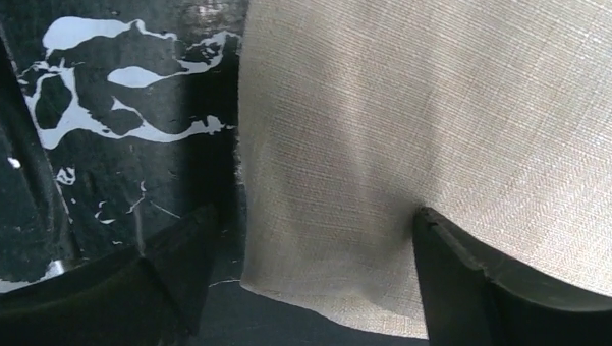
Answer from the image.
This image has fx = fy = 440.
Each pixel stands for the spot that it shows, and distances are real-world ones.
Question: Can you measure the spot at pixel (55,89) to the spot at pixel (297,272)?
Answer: 4 in

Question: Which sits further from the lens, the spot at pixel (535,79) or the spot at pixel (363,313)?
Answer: the spot at pixel (363,313)

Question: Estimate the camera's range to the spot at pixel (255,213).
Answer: 6 in

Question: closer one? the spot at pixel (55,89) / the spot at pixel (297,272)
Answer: the spot at pixel (55,89)

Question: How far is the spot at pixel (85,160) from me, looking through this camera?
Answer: 6 in

